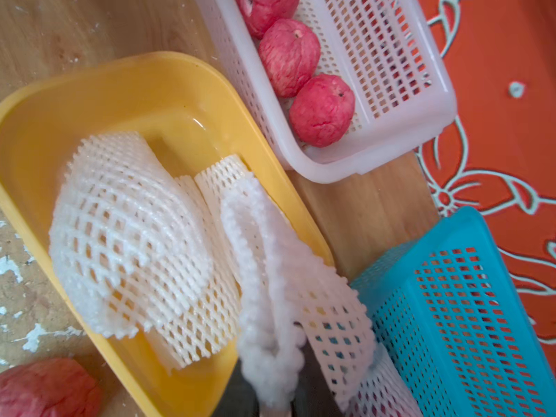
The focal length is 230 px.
As seen in the photo, which lies farther from the camera: the spot at (23, 22) or the spot at (130, 392)? Answer in a sentence.

Ranking the spot at (23, 22) and the spot at (130, 392) by depth, the farther comes out as the spot at (23, 22).

I want to know how far the spot at (531, 124) is from the spot at (459, 138). Report lengths in centimeters. Answer in a sentence.

In the real scene, the spot at (531, 124) and the spot at (459, 138) are separated by 8.1 cm, point to point.

closest to cam between the spot at (459, 138) and the spot at (176, 251)? Answer in a sentence.

In this photo, of the spot at (459, 138) and the spot at (176, 251), the one closer to the camera is the spot at (176, 251).

Is the spot at (531, 124) more than 10 cm from where the picture was taken?

yep

Guess how far the spot at (507, 260) is from the lens. Report lengths in centimeters. Answer in a sentence.

From the viewpoint of this photo, the spot at (507, 260) is 38.0 cm away.

Depth to the spot at (482, 246), please. Report lengths in centimeters. Answer in a sentence.

From the lens, the spot at (482, 246) is about 25.9 cm away.

Find the real distance, not the image one, between the spot at (176, 251) and the spot at (130, 392). Report lengths in centimeters. Answer in a sentence.

A string stretched from the spot at (176, 251) to the spot at (130, 392) would measure 8.3 cm.

